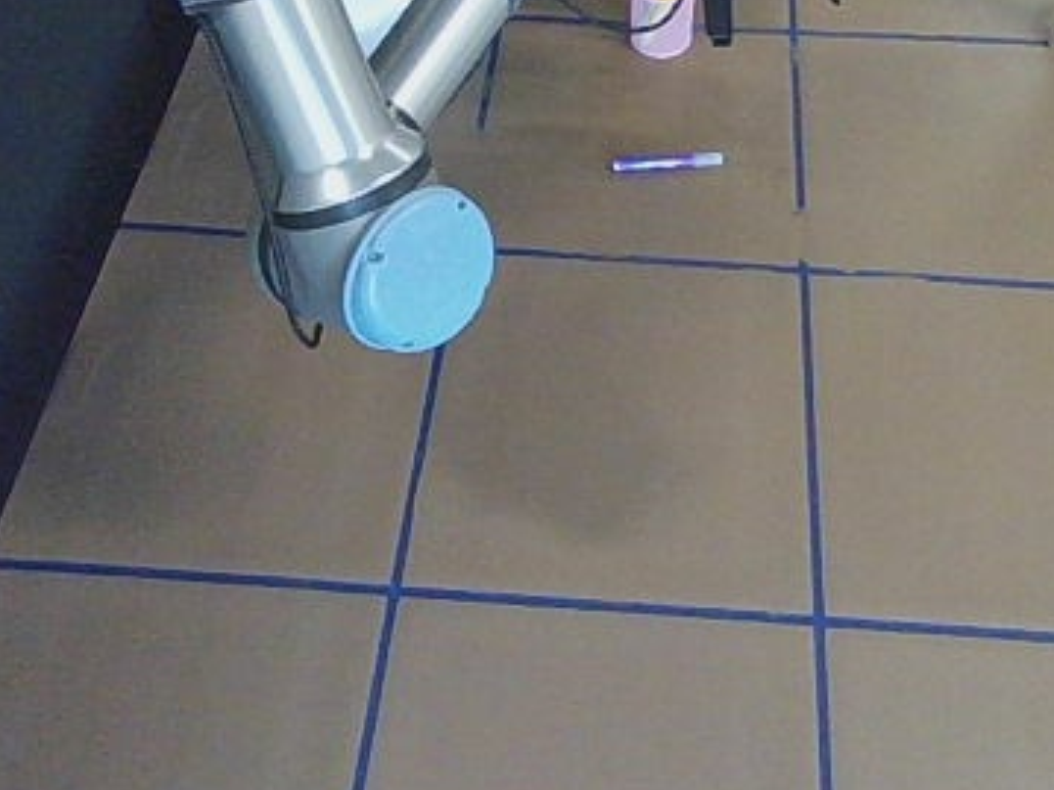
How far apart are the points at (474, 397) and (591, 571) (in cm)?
22.8
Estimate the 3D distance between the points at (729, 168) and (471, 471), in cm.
49.5
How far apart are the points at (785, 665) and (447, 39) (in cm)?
62.8
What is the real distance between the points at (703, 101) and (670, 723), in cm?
76.4
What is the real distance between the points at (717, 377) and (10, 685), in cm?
72.9
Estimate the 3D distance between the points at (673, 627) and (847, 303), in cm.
42.0
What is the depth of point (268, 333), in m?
1.191
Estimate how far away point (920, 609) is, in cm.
101.3
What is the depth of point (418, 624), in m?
1.006
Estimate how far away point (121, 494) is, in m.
1.081
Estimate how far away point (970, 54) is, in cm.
144.4
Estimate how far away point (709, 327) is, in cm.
119.2
